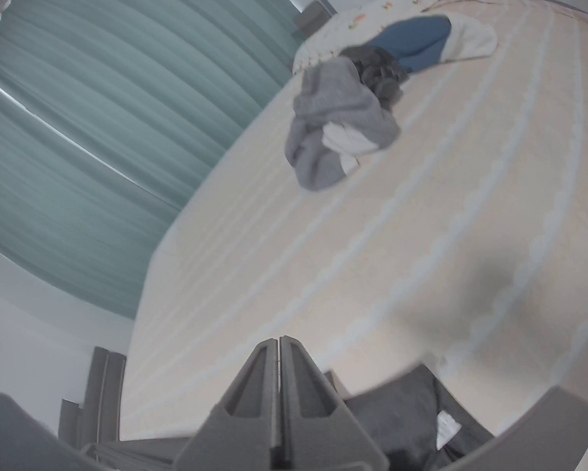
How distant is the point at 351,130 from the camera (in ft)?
0.980

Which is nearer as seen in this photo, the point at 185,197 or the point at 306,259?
the point at 306,259

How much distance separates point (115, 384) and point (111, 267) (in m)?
1.175

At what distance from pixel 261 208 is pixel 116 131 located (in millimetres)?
1382

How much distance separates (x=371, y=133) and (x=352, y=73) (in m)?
0.132

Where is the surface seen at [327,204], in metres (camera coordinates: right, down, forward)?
(0.052, -0.048, 0.307)

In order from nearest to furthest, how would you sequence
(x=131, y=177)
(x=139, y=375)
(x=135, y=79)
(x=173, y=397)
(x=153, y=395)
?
1. (x=173, y=397)
2. (x=153, y=395)
3. (x=139, y=375)
4. (x=135, y=79)
5. (x=131, y=177)

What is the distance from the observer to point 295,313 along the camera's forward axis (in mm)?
250

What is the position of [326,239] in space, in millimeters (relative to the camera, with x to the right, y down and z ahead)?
(45, 6, 277)

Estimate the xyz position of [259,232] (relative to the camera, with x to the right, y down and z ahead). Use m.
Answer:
(-0.069, -0.005, 0.396)

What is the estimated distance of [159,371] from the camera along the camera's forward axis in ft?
1.350

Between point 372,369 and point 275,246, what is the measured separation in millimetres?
234

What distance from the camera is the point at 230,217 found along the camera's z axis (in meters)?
0.536

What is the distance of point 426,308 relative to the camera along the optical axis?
160 millimetres

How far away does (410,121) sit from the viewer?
267 millimetres

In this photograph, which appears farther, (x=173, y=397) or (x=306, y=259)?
(x=173, y=397)

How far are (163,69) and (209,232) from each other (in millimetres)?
1216

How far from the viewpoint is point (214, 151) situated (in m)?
1.304

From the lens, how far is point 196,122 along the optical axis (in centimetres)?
115.9

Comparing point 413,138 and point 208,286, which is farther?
point 208,286

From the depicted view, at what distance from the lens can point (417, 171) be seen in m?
0.228

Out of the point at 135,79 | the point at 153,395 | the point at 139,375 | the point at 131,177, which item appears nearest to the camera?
the point at 153,395

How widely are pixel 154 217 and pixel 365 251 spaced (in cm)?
167.2
